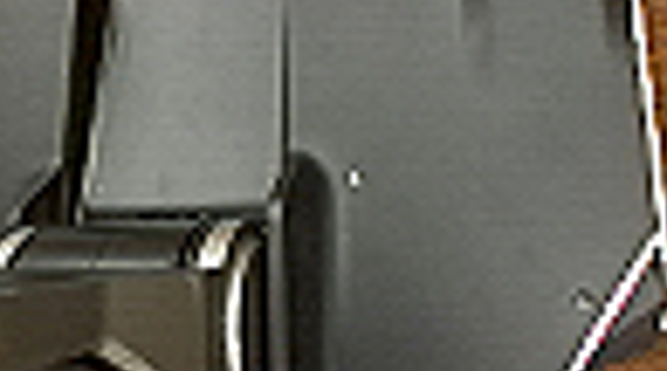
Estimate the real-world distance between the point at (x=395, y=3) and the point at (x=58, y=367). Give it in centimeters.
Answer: ~32.2 cm
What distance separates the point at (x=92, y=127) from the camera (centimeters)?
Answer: About 51.7 cm.
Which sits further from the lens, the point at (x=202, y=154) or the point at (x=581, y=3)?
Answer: That's the point at (x=202, y=154).
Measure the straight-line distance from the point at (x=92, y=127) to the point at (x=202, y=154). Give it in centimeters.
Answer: Estimated: 10.7 cm.
